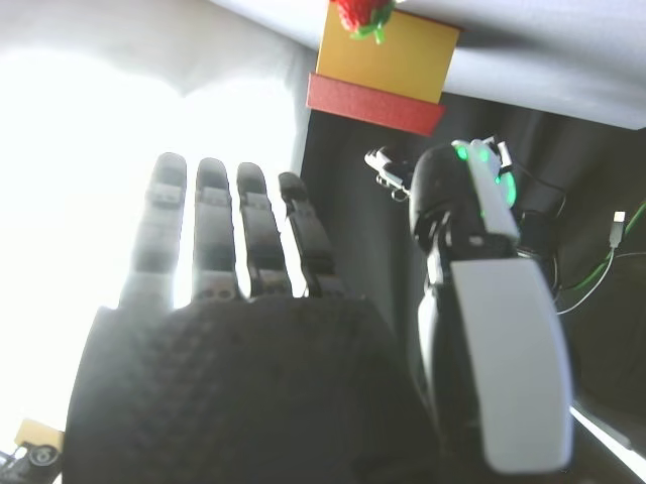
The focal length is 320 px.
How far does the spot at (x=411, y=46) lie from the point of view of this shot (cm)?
28.8 cm
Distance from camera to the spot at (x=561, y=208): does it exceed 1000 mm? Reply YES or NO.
NO
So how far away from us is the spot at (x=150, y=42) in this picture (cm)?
39.3 cm
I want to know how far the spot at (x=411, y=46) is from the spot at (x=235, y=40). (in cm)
32.5 cm
